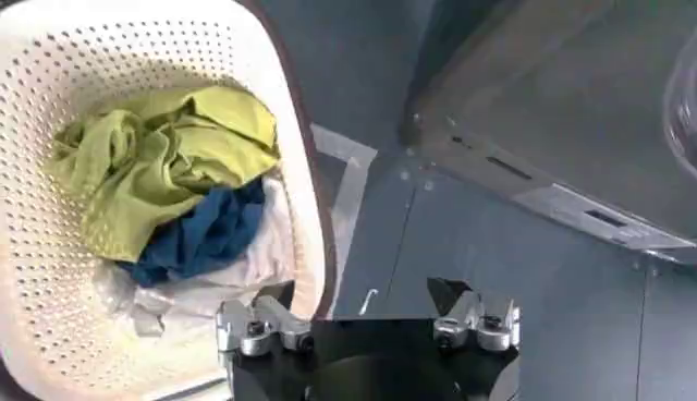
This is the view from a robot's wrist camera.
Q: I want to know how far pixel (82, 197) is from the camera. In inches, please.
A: 13.4 inches
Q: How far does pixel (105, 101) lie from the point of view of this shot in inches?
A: 14.4 inches
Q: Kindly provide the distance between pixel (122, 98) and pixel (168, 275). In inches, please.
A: 7.5 inches
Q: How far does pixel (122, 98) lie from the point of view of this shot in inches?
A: 14.7 inches
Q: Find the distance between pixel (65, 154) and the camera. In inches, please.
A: 13.2 inches
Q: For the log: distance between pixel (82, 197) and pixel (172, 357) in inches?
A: 6.9 inches
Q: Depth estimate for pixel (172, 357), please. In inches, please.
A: 13.7 inches
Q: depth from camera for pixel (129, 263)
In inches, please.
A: 14.0 inches
